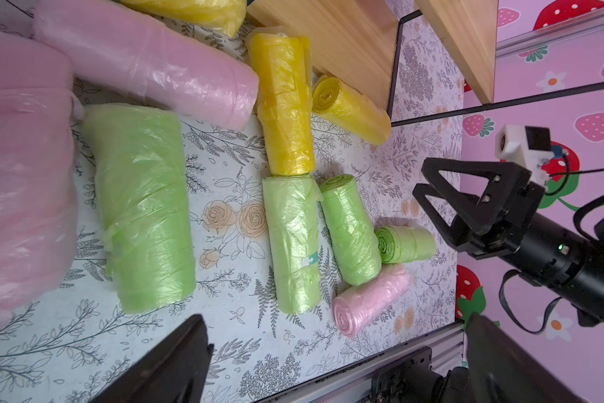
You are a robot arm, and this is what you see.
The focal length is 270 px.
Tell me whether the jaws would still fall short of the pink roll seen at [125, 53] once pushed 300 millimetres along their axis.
Nope.
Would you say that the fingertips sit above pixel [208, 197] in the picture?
Nope.
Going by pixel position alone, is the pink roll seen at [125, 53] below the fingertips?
Nope.
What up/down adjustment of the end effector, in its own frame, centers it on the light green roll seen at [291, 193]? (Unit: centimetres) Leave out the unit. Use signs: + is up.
-5.7
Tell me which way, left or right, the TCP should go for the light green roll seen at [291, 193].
left
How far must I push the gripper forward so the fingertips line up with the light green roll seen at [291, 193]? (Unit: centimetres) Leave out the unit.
17.8
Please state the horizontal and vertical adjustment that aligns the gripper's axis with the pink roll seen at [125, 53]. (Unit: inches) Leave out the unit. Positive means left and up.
+5.8, +2.9
